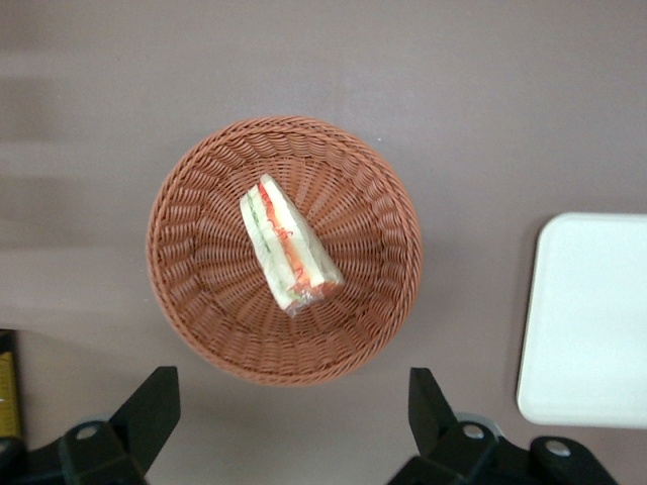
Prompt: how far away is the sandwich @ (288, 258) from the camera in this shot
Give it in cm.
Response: roughly 35.7 cm

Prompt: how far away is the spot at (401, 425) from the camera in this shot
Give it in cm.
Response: roughly 50.8 cm

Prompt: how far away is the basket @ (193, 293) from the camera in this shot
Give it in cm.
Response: roughly 45.6 cm

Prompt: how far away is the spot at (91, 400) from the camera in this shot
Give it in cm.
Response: roughly 51.4 cm

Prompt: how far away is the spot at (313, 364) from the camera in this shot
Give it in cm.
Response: roughly 44.9 cm

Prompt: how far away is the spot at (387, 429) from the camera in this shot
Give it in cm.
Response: roughly 51.0 cm

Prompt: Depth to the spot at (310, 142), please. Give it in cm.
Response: roughly 40.5 cm

